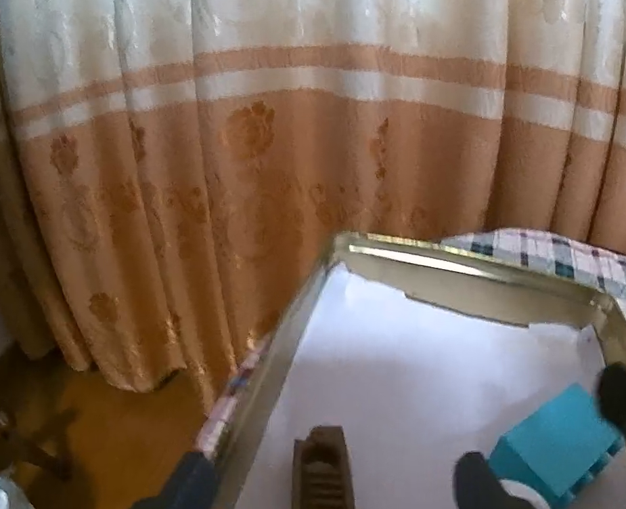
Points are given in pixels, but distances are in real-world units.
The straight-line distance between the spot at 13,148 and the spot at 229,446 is 86.8 cm.
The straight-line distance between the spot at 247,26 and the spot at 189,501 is 53.9 cm.
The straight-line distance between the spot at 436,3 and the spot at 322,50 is 15.9 cm.
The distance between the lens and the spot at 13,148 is 68.6 cm.
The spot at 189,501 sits 7.7 cm from the camera.
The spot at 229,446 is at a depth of 13.6 cm.
